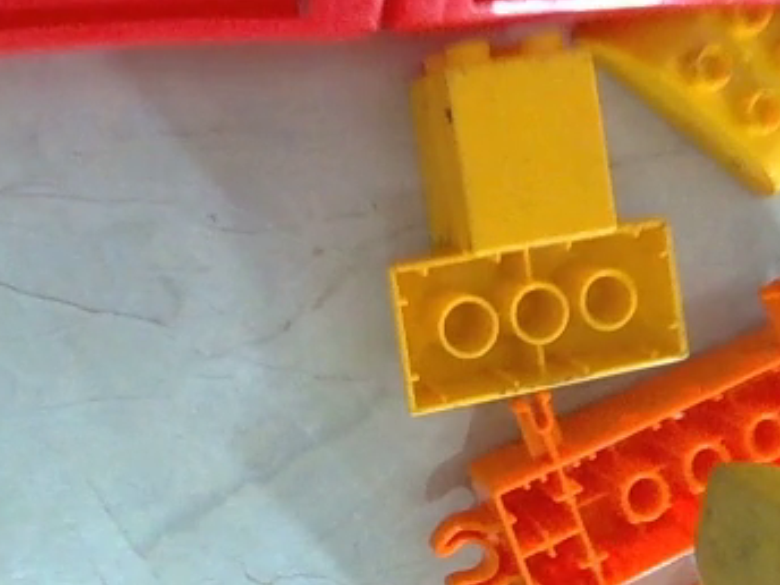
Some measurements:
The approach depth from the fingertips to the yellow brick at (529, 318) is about 9.4 cm.
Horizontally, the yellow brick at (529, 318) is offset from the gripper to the right.
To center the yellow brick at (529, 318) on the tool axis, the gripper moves 4.3 cm to the right and 4.1 cm down.
